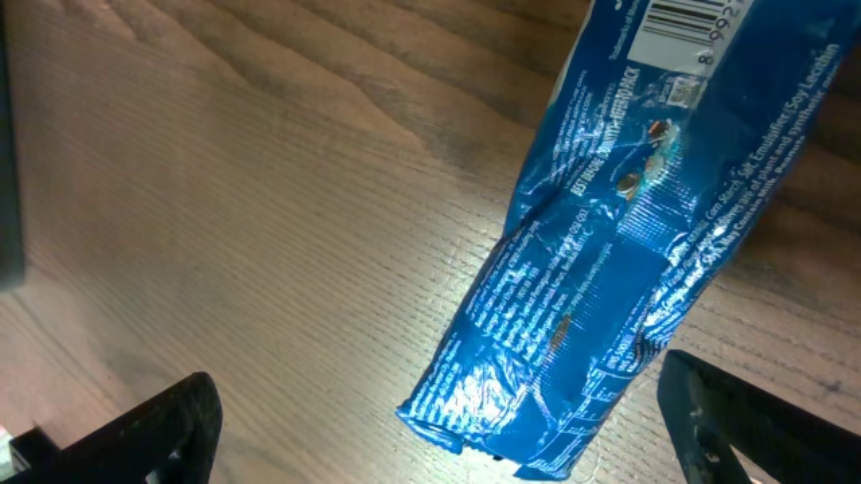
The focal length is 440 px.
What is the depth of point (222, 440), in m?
0.257
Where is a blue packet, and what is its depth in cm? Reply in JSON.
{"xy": [697, 75], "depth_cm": 8.4}
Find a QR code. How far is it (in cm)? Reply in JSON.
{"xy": [682, 98], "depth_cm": 8.7}
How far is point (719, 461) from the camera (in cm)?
8.1
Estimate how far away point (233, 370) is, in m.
0.233
